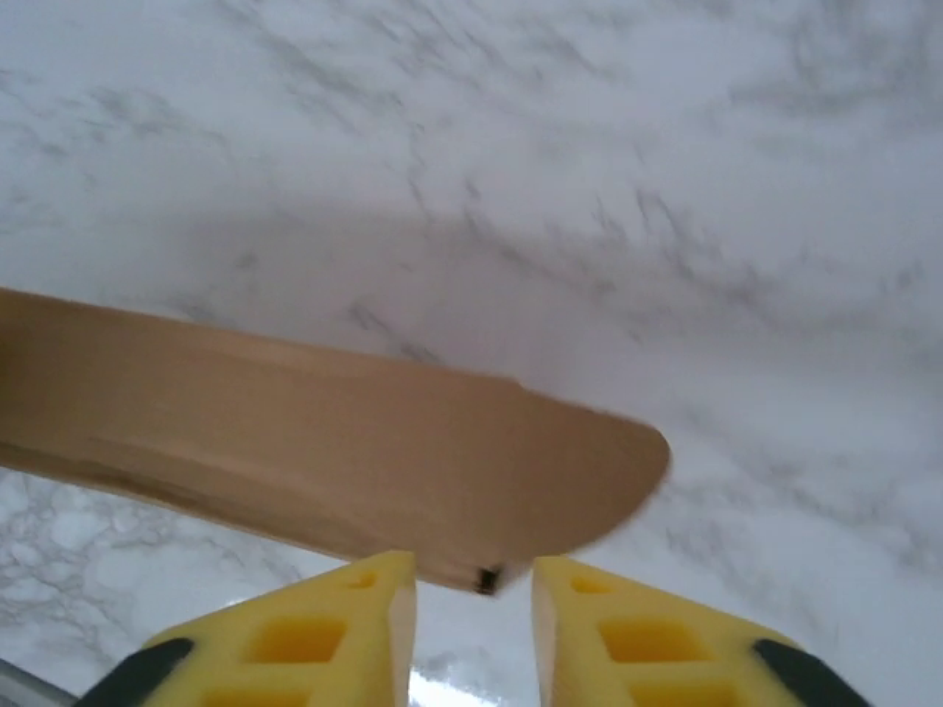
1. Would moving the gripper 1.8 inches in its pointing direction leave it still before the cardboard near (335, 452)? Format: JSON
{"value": true}
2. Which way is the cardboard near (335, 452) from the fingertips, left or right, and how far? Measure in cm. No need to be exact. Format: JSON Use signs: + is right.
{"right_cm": -4}
